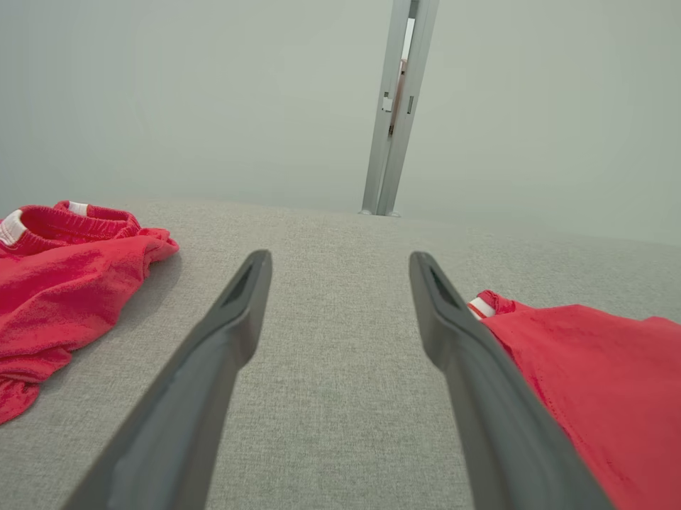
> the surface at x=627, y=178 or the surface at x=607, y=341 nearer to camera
surface at x=607, y=341
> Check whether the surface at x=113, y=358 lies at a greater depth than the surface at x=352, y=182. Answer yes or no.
no
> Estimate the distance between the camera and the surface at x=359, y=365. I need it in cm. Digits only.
25.7
